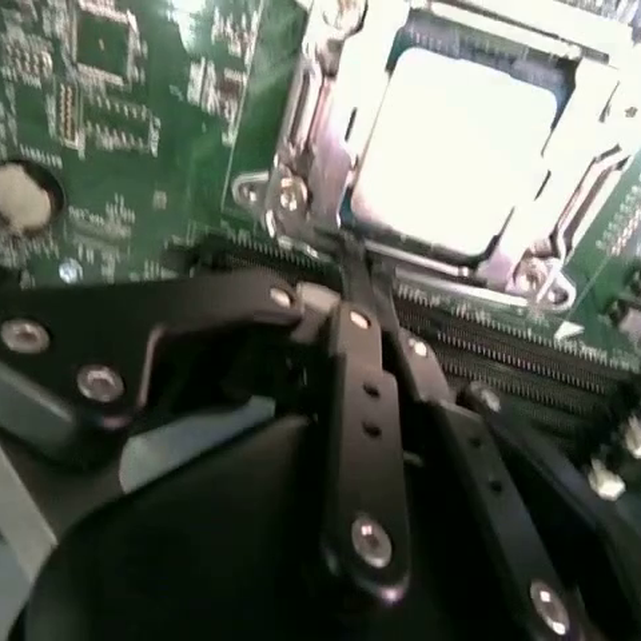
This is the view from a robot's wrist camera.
Prompt: Is the cpu seen at (458, 148) narrow enough for the jaws at an opening of 7.5 cm? Write 1 for yes and 0 for no.
Response: 1

Prompt: Seen in the photo, is the green motherboard seen at (131, 120) positioned left or right of the cpu seen at (458, 148)?
Response: left

Prompt: Toward which side of the image, left or right, must the round coin cell battery seen at (22, 196) move to be horizontally centred?
Response: right

